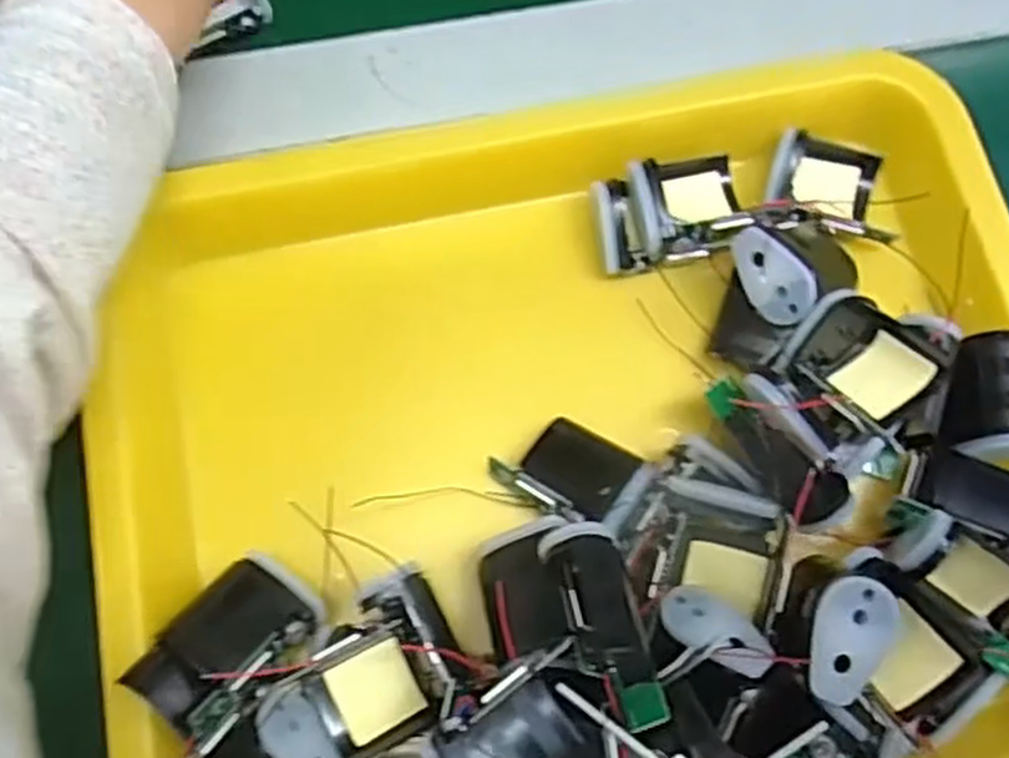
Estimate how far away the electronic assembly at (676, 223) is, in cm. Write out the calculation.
Edges: (595, 224), (735, 194)
Actual span ≈ 5.3 cm
Apparent span = √((735 − 595)² + (224 − 194)²) = 143 px
Focal length ≈ 890 px
Distance = focal length × actual span ÷ apparent span = 890 × 5.3 ÷ 143 = 33.0 cm
